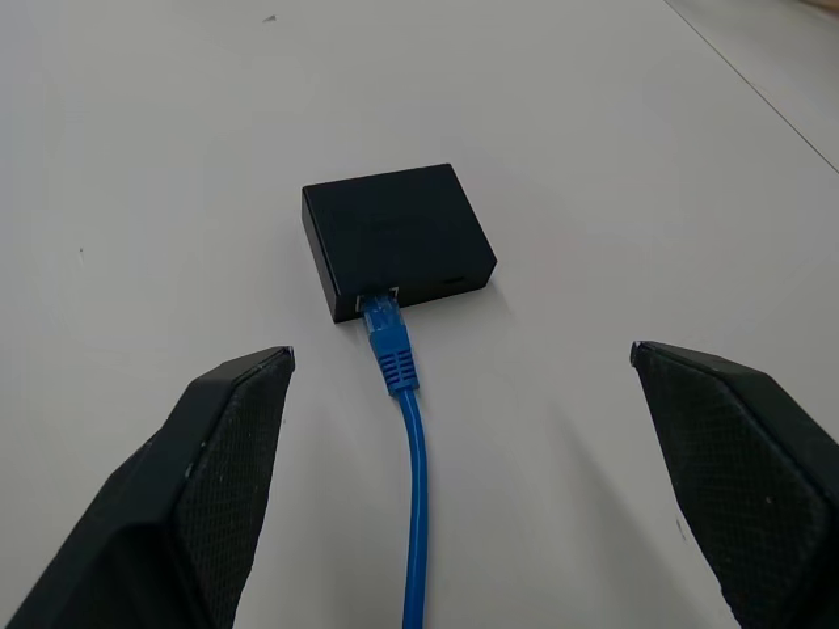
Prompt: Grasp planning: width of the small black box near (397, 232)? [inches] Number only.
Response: 2.2

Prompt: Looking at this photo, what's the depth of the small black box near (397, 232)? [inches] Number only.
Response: 6.6

